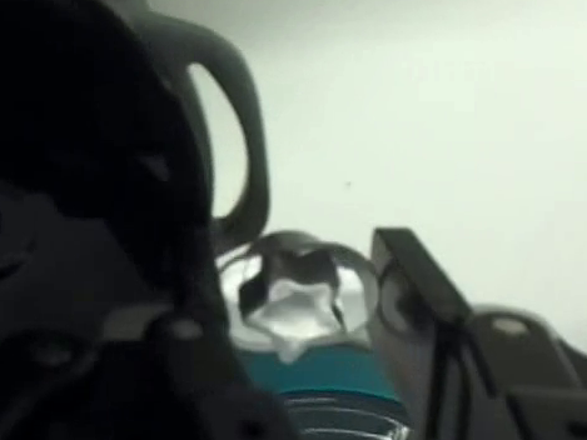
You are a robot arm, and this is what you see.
the point at [28, 200] depth value - 0.171 m
the point at [113, 49] z distance from camera - 0.172 m
extra camera distance the point at [570, 289] compared to the point at [523, 39] - 0.050 m
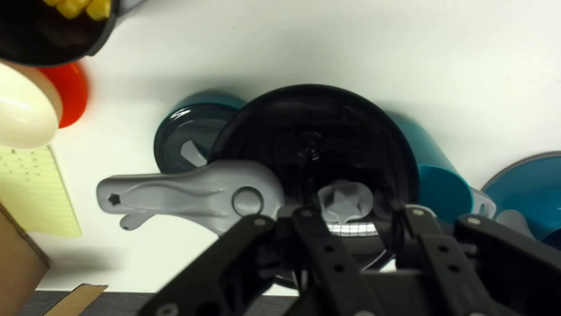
the pot seen at [48, 41] depth value - 0.232 m
the point at [429, 87] z distance from camera - 0.287 m
extra camera distance the point at [486, 191] compared to the lid seen at [315, 119] - 0.169 m
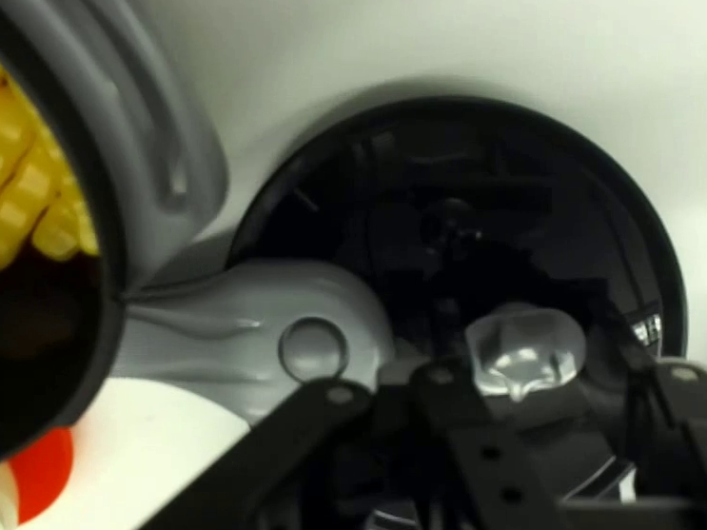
the black lid seen at [432, 188] depth value - 0.184 m
the point at [228, 277] z distance from camera - 0.182 m
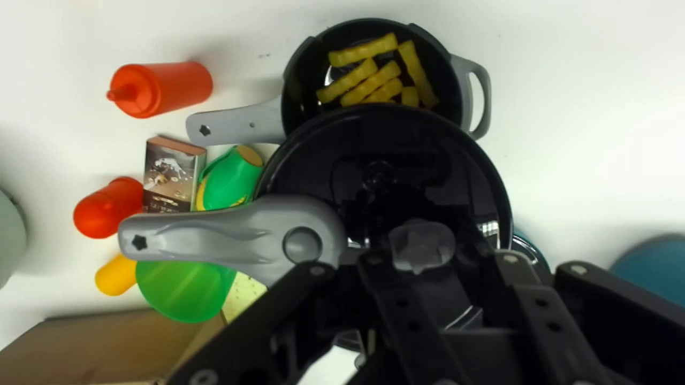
the lid seen at [380, 160] depth value - 0.184 m
the point at [183, 157] z distance from camera - 0.345 m
